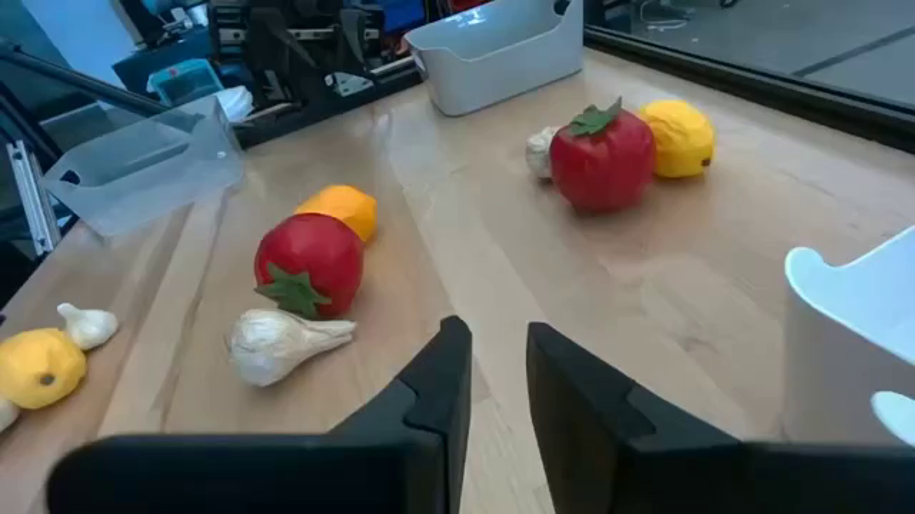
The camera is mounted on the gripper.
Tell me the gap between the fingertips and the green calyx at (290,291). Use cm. 20.9 cm
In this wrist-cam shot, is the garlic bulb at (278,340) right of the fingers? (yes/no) No
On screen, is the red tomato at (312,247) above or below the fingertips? Above
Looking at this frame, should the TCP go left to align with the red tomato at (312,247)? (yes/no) Yes
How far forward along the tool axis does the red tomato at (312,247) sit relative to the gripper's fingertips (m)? 0.171 m
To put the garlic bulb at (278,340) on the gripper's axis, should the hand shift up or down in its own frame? Down
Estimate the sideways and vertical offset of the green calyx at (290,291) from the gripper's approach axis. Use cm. 11.5 cm left, 6.2 cm down
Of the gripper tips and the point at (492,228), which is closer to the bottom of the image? The gripper tips
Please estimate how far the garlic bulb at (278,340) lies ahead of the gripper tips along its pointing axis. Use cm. 13.0 cm
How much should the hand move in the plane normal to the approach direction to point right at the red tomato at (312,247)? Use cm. 10.1 cm left, 3.6 cm down
